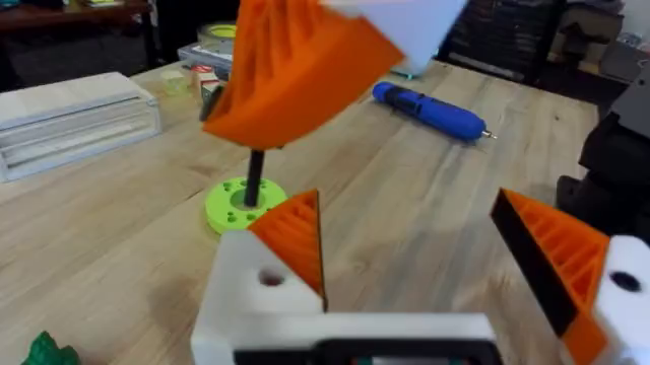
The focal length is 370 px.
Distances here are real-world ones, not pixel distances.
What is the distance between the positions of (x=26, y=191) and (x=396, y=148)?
1.520 feet

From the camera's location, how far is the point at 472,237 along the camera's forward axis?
1.380 feet

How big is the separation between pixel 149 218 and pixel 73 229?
0.068m

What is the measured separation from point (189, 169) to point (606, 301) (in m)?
0.432

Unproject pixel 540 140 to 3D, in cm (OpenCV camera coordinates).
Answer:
(37.7, -7.9, 63.8)

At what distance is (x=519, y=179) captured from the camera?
20.86 inches

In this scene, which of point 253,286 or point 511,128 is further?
point 511,128

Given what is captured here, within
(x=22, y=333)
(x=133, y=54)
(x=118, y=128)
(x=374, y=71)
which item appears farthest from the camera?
(x=133, y=54)

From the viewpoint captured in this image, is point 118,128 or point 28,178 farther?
point 118,128

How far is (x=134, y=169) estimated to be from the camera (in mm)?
445

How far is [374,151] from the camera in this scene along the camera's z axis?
544mm

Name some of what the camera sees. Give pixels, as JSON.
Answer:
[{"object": "thin dark pin", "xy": [254, 169]}]

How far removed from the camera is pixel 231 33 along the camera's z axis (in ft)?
2.320

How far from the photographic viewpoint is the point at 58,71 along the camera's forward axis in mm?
2518

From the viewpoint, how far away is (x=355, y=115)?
0.630 metres

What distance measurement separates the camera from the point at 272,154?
19.95 inches

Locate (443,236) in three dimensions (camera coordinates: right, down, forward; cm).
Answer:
(13.6, 5.7, 41.6)

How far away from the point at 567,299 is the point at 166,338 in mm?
275
